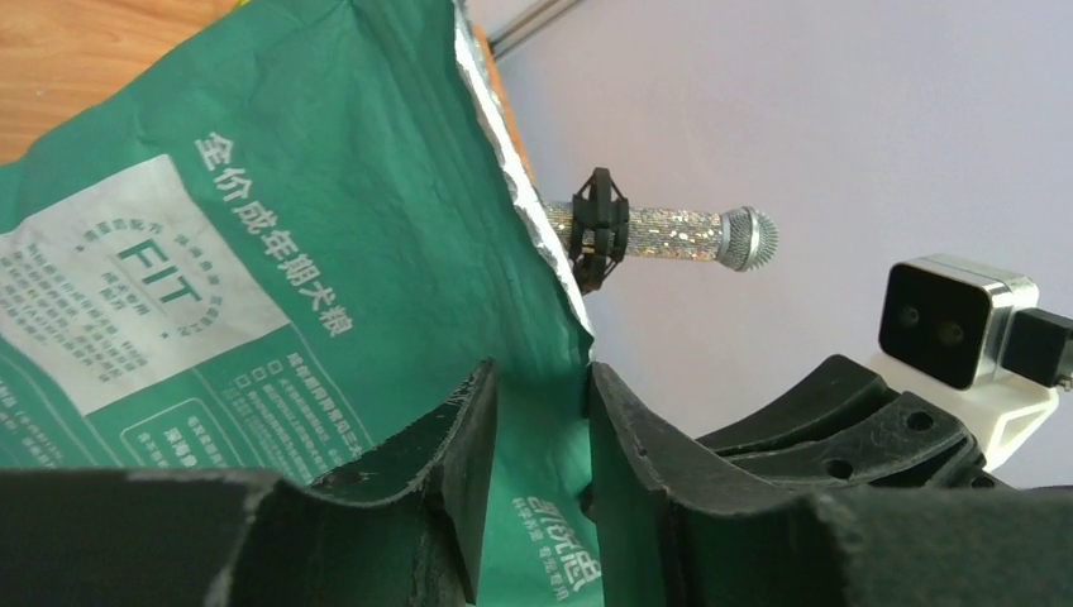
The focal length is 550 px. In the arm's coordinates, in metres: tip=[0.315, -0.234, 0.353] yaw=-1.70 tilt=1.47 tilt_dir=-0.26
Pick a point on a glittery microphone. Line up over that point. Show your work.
Glittery microphone: pixel (731, 237)
Going straight down, the gripper lands at: (541, 372)
Offset right in the image ≈ 0.245 m
Offset up in the image ≈ 0.196 m
Image right, in the arm's axes = (cos(yaw), sin(yaw)) = (cos(-1.70), sin(-1.70)) = (-0.129, -0.992)
Image up, in the arm's axes = (-sin(yaw), cos(yaw)) = (0.992, -0.129)
Move = offset right · image right + offset up · image up = 0.245 · (-0.129, -0.992) + 0.196 · (0.992, -0.129) = (0.163, -0.268) m
Target = tip + move = (0.315, -0.234) + (0.163, -0.268) = (0.478, -0.502) m
Length of the move = √(0.163² + (-0.268)²) = 0.314 m
Already lined up (within 0.02 m)? 0.314 ≥ 0.02, so no
